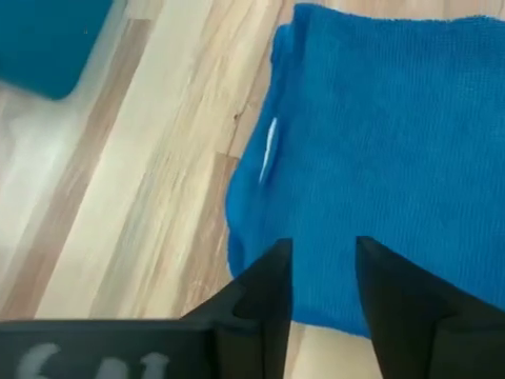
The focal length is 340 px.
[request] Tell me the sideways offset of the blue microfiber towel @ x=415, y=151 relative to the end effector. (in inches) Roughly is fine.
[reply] Estimate: 2 inches to the right.
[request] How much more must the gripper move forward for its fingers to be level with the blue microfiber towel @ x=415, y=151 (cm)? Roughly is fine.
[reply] About 6 centimeters along the axis.
